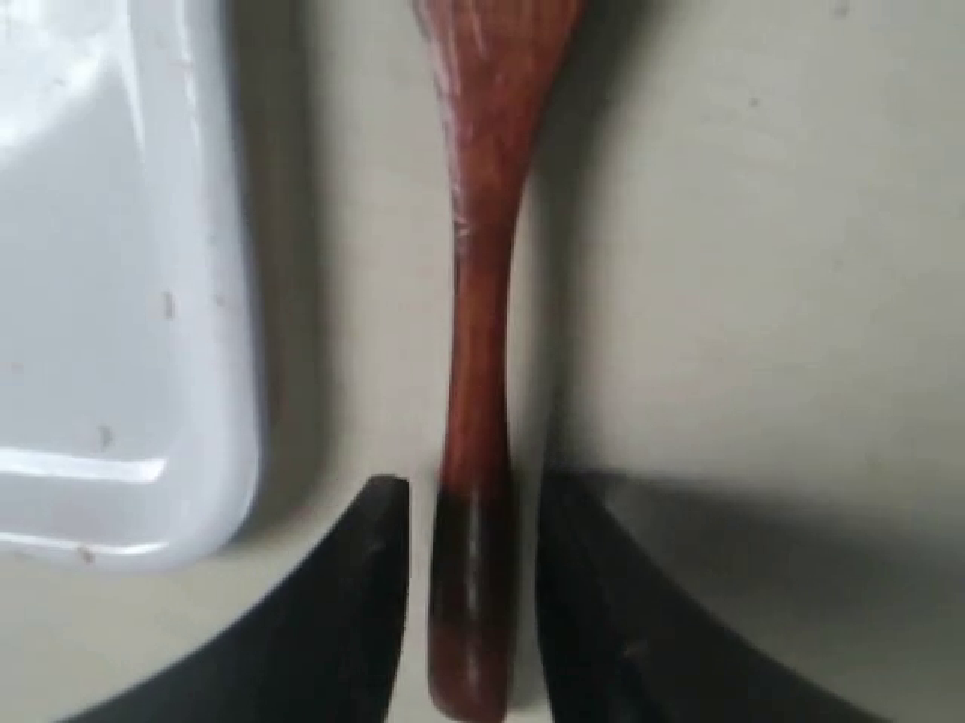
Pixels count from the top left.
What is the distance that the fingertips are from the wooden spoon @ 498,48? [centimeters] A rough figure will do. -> 7 cm
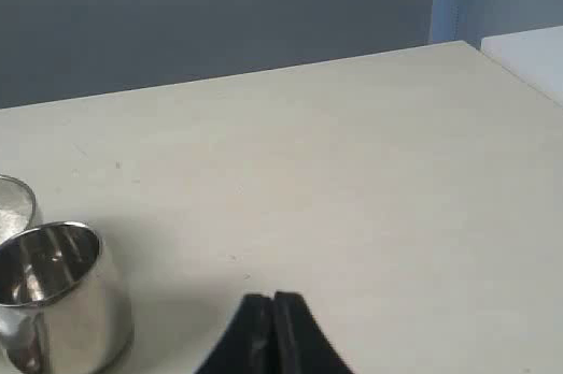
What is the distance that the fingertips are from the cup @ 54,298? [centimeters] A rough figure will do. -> 18 cm
